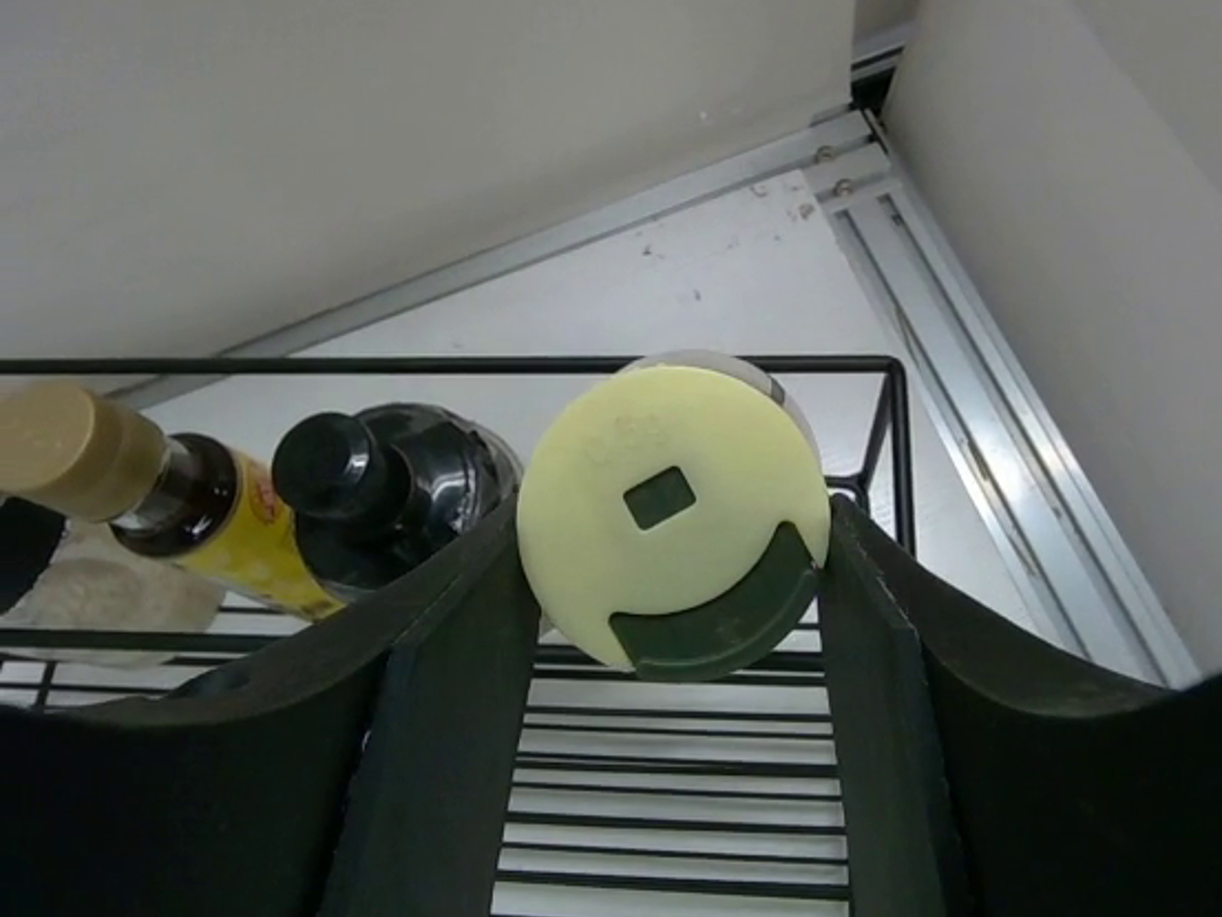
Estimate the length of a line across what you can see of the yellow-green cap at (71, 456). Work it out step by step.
True size ≈ 2.7 cm
Opposite edges: (53, 508), (94, 396)
Size in pixels = √((94 - 53)² + (508 - 396)²) = 119 px
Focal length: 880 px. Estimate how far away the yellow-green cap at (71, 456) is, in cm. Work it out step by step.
Distance = focal length × true size / size in pixels = 880 × 2.7 / 119 = 20.0 cm
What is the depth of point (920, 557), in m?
0.467
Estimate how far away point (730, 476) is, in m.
0.125
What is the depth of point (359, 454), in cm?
20.2
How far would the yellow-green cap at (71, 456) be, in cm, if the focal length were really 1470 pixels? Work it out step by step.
Distance = focal length × true size / size in pixels = 1470 × 2.7 / 119 = 33.4 cm
